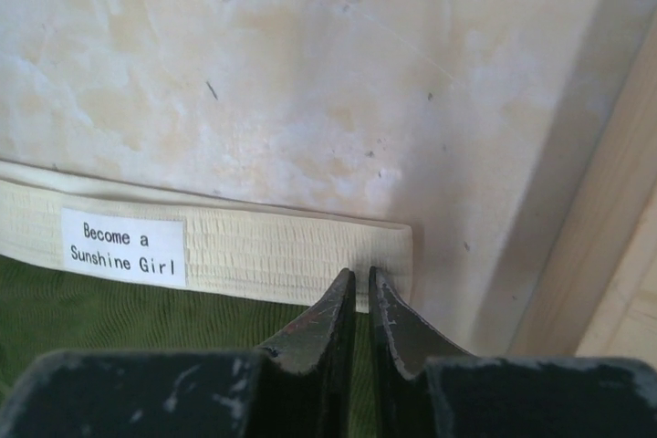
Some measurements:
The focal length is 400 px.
- If the camera pans left, does the green cloth at pixel (55,309) leave the frame later or earlier than whatever is at the centre right now?
- later
- Which way should the green cloth at pixel (55,309) slide to get closer to the centre of the photo, right or left?
- right
